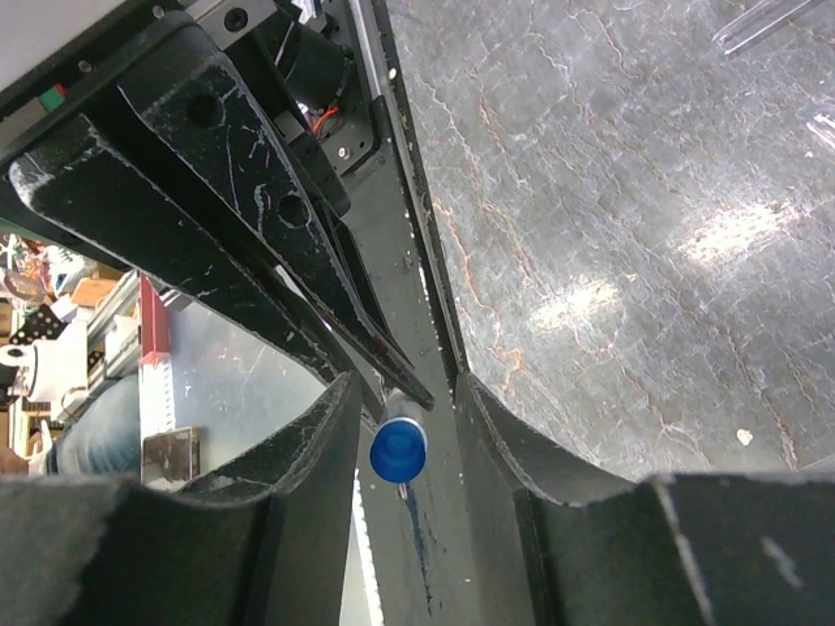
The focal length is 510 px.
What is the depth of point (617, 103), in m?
0.302
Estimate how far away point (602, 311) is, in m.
0.297
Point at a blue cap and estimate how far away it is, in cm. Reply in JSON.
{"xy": [398, 449], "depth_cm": 11.8}
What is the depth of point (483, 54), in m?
0.377
